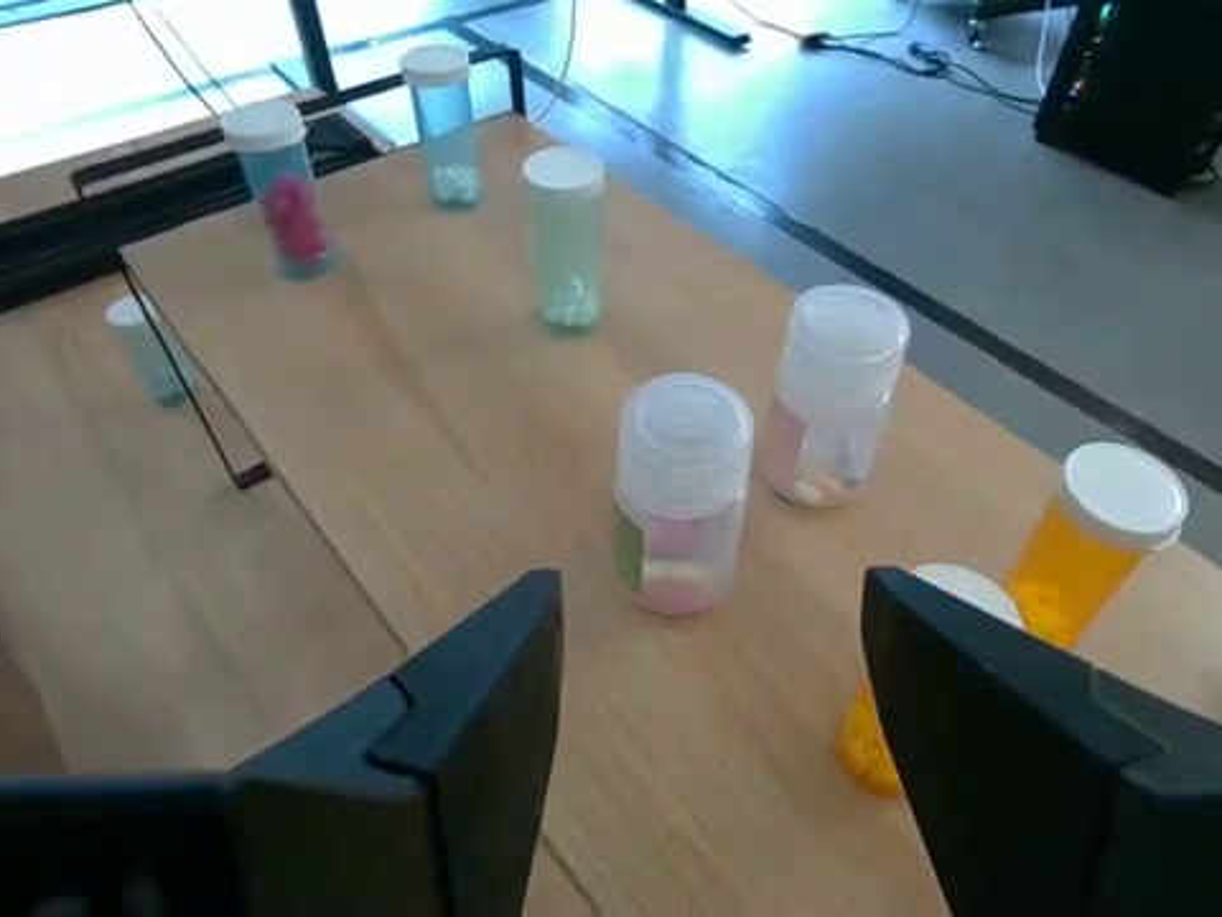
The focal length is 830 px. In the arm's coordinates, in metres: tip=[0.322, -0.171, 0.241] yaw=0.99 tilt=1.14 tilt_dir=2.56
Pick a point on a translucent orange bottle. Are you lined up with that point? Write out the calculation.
Translucent orange bottle: pixel (1116, 513)
Spot straight below the gripper: (691, 871)
Gap right in the image ≈ 0.091 m
Gap up in the image ≈ 0.053 m
Image right, in the arm's axes = (cos(yaw), sin(yaw)) = (cos(0.99), sin(0.99)) = (0.549, 0.836)
Image up, in the arm's axes = (-sin(yaw), cos(yaw)) = (-0.836, 0.549)
Move = gap right × image right + gap up × image up = 0.091 × (0.549, 0.836) + 0.053 × (-0.836, 0.549) = (0.006, 0.105) m
Goal = tip + move = (0.322, -0.171) + (0.006, 0.105) = (0.328, -0.066) m
Distance to move = √(0.006² + 0.105²) = 0.105 m
Lined up (within 0.02 m)? 0.105 ≥ 0.02, so no
